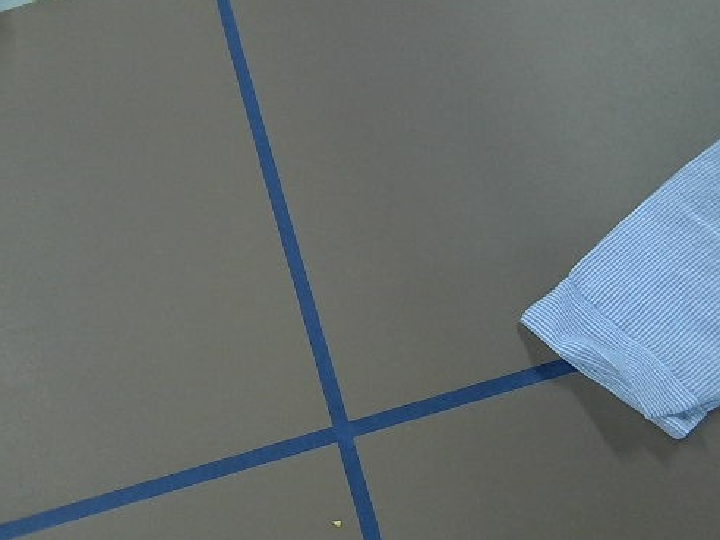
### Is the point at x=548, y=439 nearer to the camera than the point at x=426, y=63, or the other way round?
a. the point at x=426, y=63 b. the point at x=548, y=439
b

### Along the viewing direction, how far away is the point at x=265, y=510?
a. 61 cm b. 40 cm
b

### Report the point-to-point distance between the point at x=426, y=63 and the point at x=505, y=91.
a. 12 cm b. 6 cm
b

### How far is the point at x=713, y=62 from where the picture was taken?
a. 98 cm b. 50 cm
b

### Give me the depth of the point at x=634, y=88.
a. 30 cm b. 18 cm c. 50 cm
c

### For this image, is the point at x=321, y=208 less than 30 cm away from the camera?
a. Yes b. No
b

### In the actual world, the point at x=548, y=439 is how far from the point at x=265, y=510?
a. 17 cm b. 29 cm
a

